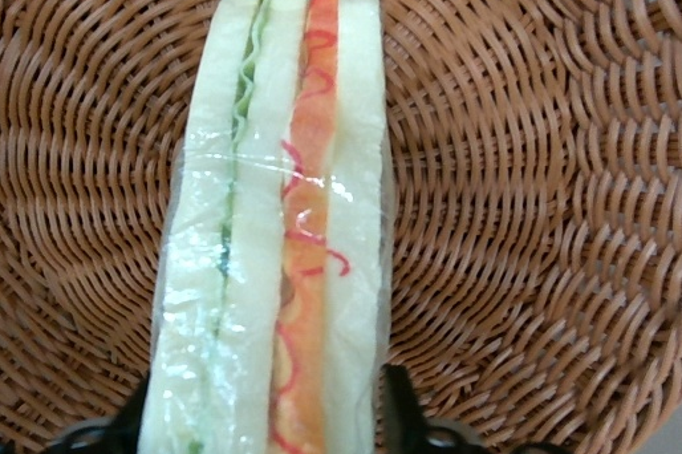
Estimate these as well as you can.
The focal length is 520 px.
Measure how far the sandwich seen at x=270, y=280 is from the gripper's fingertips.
about 6.4 centimeters
